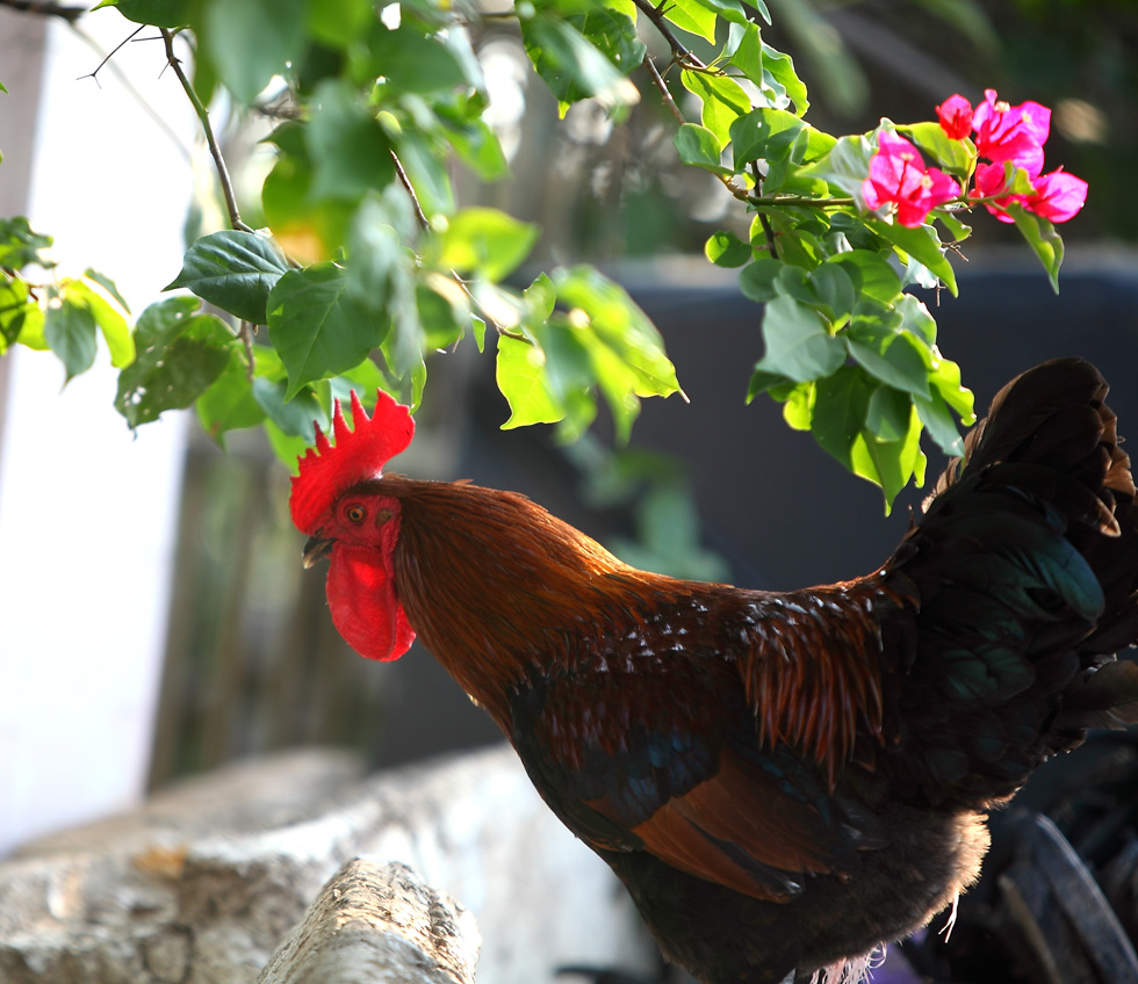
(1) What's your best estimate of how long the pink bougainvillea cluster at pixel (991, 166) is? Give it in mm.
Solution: 110 mm
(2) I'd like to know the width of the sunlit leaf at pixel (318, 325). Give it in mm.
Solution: 54 mm
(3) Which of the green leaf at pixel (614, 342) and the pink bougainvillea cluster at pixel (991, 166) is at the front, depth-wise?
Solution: The green leaf
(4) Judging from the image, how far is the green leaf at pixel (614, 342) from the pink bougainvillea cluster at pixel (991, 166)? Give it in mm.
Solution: 264 mm
